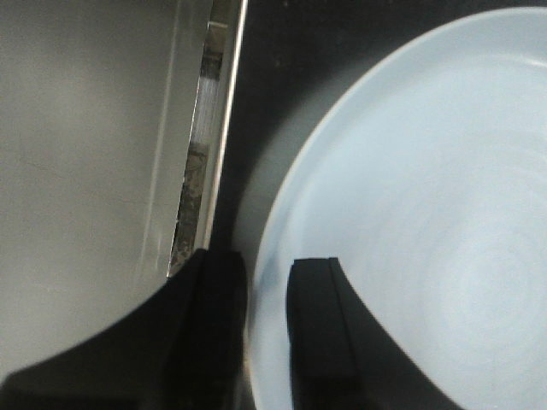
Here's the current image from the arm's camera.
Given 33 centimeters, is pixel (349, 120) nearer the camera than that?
Yes.
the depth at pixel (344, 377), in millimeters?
68 millimeters.
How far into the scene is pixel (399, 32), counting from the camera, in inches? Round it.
5 inches.
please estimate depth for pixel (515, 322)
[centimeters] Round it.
17 centimeters.
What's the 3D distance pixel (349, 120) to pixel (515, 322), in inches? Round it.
4 inches.
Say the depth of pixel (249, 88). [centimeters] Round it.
13 centimeters.
